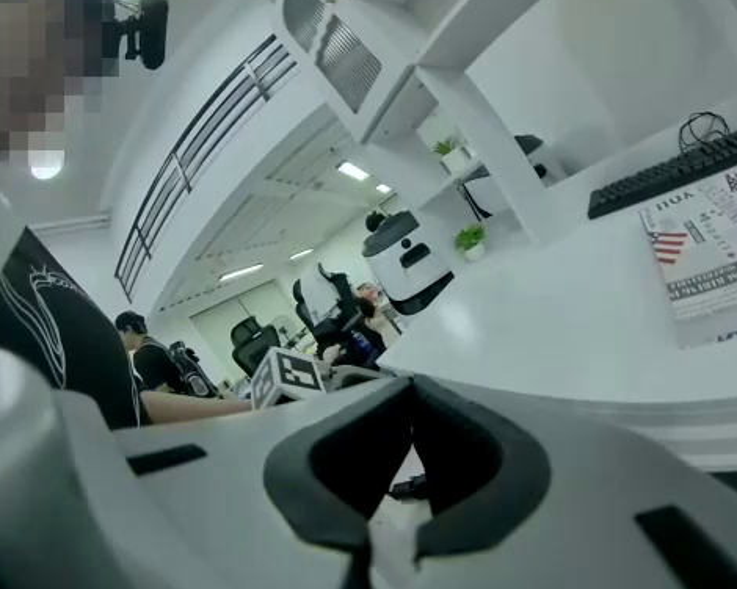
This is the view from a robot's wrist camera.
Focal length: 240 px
Estimate the distance that separates the surface at <352, 227> and the surface at <276, 168>. Report lengths in centimetres. Leave out the unit. Answer: 206
the surface at <315, 337> vs the surface at <555, 323>, which is further away Answer: surface at <315, 337>
Find the depth of the surface at <428, 284>. Report lengths in centimetres. Leave out the unit. Answer: 119
